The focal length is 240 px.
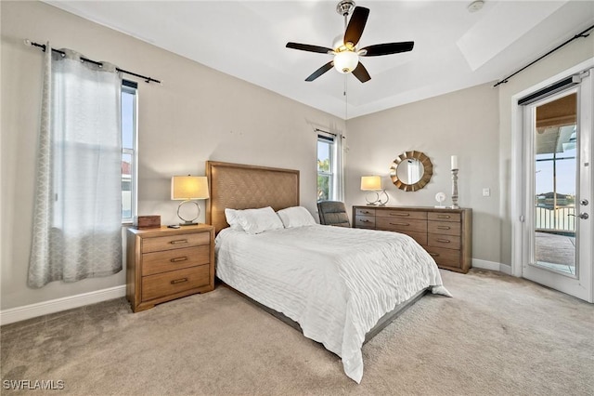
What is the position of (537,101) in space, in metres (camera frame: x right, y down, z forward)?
(3.18, -1.27, 3.19)

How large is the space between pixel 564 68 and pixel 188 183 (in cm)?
449

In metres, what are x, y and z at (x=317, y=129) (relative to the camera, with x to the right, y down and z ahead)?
(0.44, -1.42, 5.04)

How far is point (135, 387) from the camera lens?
1.43m

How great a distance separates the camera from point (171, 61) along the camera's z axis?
3094 millimetres

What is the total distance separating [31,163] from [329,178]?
454 cm

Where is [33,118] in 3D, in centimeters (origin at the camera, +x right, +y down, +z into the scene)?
(-242, -73, 222)

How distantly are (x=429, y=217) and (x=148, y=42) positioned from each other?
452cm

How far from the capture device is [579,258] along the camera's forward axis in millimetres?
2666

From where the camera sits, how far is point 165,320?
2172 millimetres

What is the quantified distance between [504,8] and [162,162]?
4.14 meters

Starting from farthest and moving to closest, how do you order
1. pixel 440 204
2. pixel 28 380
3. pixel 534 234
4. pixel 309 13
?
1. pixel 440 204
2. pixel 534 234
3. pixel 309 13
4. pixel 28 380

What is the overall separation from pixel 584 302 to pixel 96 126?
17.7 ft

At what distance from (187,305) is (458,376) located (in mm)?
2341

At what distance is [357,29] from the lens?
2.04 meters

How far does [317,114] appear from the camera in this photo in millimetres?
5070

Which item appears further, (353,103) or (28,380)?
(353,103)

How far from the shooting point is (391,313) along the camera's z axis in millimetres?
2162

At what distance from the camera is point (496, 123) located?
3.70m

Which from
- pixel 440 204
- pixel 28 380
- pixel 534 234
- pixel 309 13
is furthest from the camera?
pixel 440 204

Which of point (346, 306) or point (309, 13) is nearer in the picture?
point (346, 306)

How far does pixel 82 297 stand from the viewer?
8.04ft
